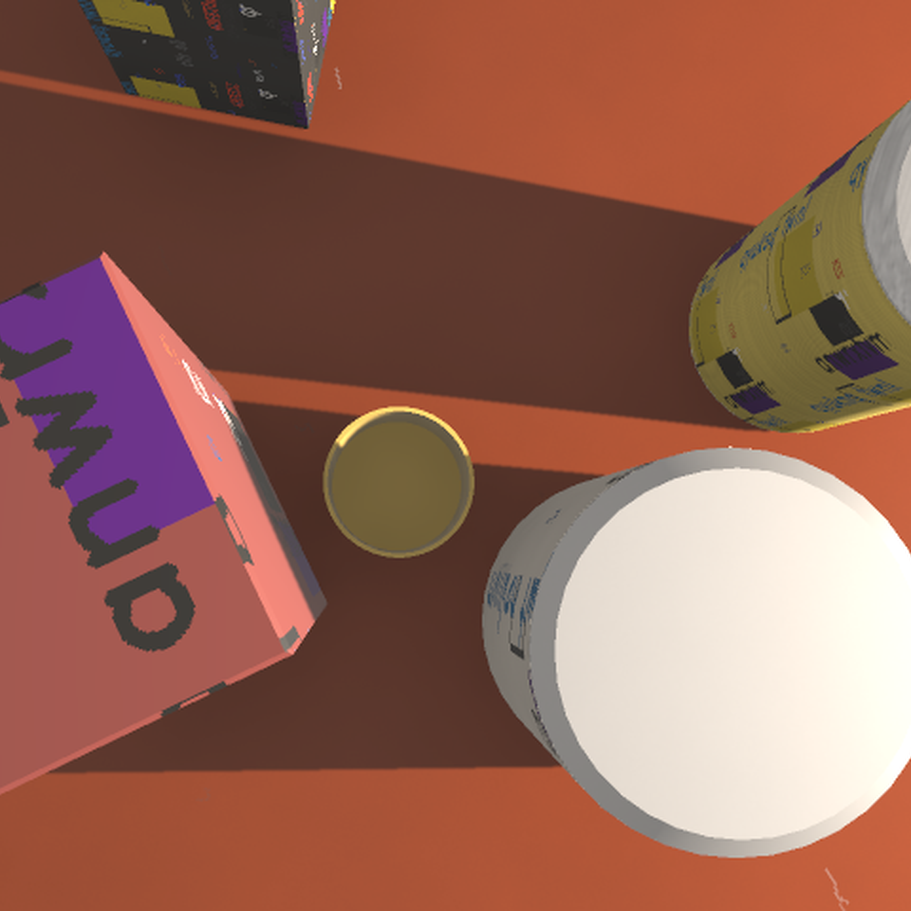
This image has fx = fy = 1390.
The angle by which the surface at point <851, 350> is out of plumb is 0 deg.
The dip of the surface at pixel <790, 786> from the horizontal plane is 0 deg.
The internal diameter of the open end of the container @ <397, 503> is 34 mm.
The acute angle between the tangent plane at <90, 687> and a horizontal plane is 0 deg.
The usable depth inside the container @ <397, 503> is 22 mm.
